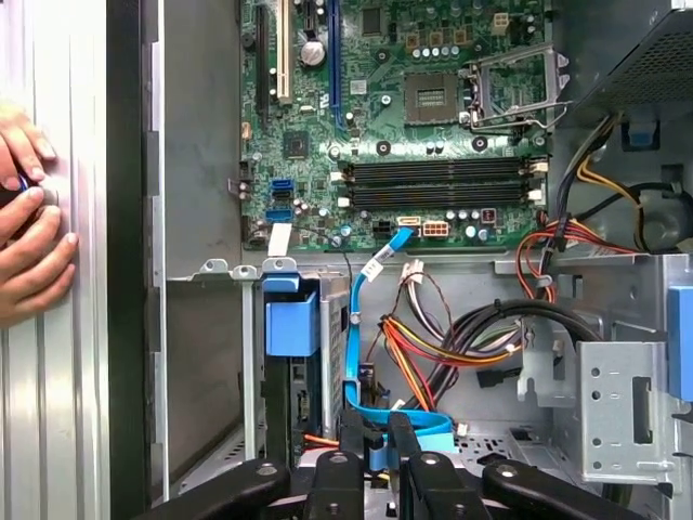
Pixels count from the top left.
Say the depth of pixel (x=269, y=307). 20.9 cm
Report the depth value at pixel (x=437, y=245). 33.7 cm
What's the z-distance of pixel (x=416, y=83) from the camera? 33.8 cm
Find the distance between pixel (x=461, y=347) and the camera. 29.6 cm
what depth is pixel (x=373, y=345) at 34.7 cm
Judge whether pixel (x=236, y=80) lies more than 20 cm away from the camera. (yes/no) yes
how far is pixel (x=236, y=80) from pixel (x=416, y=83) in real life 15.0 cm
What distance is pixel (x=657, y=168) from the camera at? 32.2 cm
